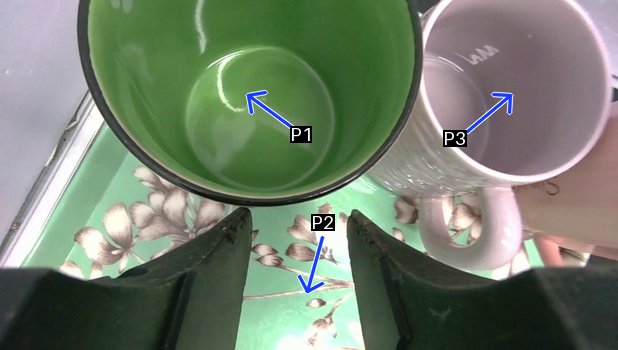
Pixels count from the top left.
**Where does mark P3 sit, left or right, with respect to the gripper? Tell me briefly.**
Hmm, right.

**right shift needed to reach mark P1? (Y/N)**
N.

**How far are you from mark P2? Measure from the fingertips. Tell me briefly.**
roughly 2.8 inches

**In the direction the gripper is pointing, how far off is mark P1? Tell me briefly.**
2.1 inches along the approach axis.

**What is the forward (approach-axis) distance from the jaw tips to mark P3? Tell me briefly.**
2.9 inches forward.

